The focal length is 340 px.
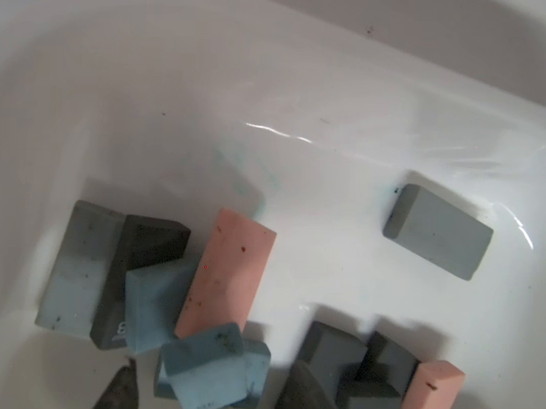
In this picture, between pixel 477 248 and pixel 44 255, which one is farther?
pixel 477 248

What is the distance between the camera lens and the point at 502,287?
0.191 metres

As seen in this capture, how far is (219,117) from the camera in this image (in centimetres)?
12.9

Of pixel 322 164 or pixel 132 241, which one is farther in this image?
pixel 322 164

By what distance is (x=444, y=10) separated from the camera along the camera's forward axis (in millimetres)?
158

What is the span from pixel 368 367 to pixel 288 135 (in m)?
0.104

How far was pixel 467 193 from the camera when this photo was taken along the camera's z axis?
17.4cm

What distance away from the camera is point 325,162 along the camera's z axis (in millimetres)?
148

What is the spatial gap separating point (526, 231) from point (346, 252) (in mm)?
93

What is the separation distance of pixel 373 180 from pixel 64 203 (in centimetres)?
12.8

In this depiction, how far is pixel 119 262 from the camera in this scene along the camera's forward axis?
113mm

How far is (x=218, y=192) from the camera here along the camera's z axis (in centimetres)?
13.3

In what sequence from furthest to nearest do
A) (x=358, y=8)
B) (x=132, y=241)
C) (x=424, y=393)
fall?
1. (x=424, y=393)
2. (x=358, y=8)
3. (x=132, y=241)

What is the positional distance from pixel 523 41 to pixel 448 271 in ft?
0.337

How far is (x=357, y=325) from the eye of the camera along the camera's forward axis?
0.169 meters

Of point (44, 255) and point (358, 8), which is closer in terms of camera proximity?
point (44, 255)

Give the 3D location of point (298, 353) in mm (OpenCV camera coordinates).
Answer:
(10, 62, 161)

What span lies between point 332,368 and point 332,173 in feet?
0.261

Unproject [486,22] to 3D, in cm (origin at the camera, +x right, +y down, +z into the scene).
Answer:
(9.1, -7.5, 16.6)

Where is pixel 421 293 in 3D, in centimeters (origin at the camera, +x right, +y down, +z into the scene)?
(6.6, 3.9, 17.7)

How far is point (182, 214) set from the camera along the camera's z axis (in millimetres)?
130

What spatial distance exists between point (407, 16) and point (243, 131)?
84 millimetres

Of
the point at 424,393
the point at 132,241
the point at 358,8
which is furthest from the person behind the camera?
the point at 424,393
